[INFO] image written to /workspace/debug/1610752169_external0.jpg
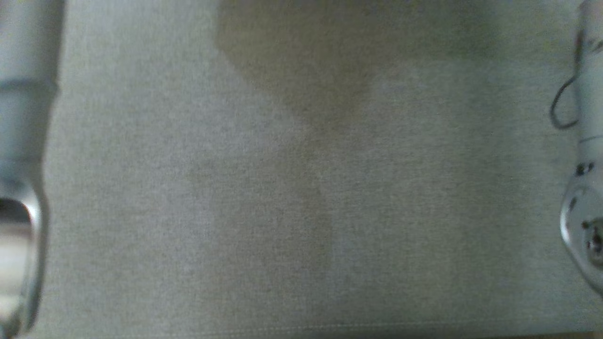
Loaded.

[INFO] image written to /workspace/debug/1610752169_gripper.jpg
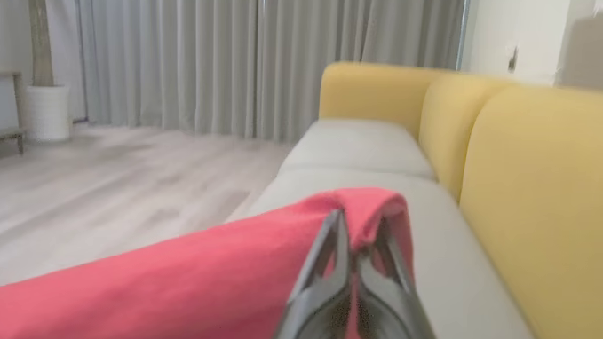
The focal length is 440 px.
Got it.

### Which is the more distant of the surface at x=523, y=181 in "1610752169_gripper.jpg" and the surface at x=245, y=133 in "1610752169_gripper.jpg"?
The surface at x=245, y=133 in "1610752169_gripper.jpg" is farther.

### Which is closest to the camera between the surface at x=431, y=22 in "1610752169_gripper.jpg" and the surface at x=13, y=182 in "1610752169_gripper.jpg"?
The surface at x=13, y=182 in "1610752169_gripper.jpg" is the nearer one.

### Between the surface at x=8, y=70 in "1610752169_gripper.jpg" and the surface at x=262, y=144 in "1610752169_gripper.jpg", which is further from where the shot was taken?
The surface at x=262, y=144 in "1610752169_gripper.jpg", it's more distant.

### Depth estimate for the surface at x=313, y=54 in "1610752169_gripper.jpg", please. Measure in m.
That's 3.45 m.

